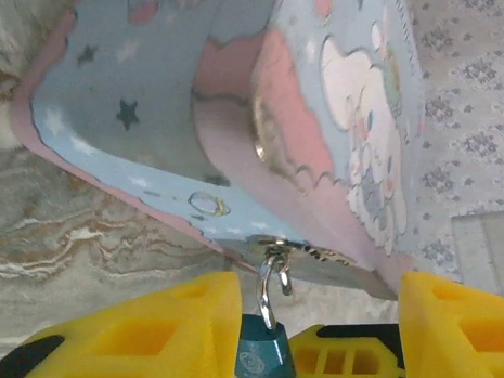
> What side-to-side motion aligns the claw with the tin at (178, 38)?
Left: 30 mm.
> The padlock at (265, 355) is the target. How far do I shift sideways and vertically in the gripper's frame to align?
Left: 15 mm / down: 48 mm.
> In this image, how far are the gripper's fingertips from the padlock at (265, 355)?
54 mm.
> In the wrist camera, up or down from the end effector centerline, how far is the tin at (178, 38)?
Up: 50 mm.
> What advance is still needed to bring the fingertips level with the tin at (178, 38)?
25 mm.
